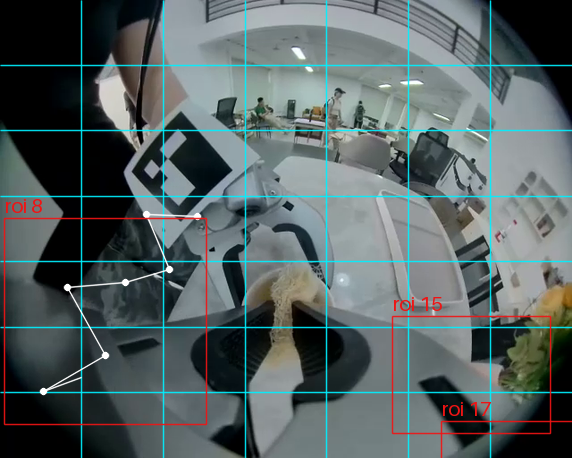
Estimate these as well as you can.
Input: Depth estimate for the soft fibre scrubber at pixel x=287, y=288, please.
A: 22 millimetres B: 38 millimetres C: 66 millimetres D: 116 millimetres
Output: D
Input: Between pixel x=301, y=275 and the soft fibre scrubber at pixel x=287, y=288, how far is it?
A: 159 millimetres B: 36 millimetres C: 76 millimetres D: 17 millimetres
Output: D
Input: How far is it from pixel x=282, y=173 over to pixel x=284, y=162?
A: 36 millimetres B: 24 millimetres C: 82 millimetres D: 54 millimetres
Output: C
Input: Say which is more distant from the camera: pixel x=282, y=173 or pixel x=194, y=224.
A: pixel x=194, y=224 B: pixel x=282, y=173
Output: B
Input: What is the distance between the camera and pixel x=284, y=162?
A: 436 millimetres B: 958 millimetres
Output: A
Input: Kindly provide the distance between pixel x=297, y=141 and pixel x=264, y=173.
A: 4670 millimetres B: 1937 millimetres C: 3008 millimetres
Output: C
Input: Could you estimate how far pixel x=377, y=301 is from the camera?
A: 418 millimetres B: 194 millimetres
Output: B
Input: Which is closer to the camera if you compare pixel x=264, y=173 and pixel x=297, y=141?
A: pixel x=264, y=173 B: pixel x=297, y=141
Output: A
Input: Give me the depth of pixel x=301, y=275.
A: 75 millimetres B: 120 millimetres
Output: B
